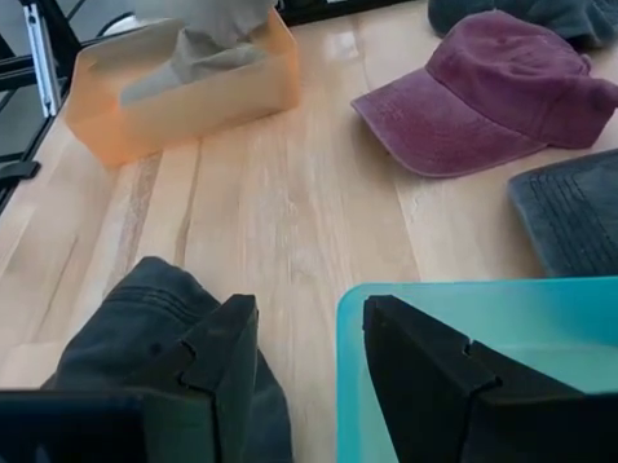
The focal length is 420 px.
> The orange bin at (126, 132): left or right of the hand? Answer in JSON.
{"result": "left"}
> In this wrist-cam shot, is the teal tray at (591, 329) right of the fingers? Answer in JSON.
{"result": true}
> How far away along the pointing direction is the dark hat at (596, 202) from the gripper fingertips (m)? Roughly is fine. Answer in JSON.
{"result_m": 0.16}
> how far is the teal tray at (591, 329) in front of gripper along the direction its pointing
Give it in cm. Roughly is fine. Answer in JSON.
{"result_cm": 10}
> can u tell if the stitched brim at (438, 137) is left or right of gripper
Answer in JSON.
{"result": "right"}
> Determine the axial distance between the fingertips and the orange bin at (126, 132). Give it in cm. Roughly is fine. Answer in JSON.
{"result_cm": 35}
